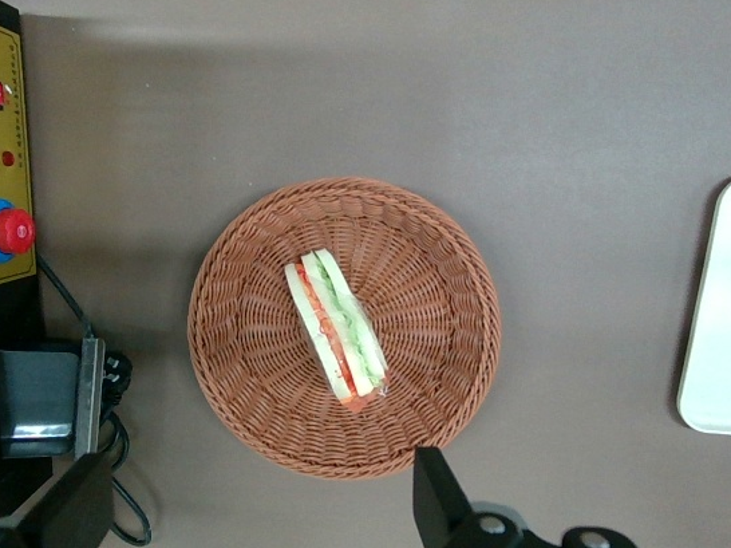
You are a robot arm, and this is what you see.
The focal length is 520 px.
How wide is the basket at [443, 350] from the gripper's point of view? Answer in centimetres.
29.2 centimetres
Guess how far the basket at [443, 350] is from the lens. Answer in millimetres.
528 millimetres
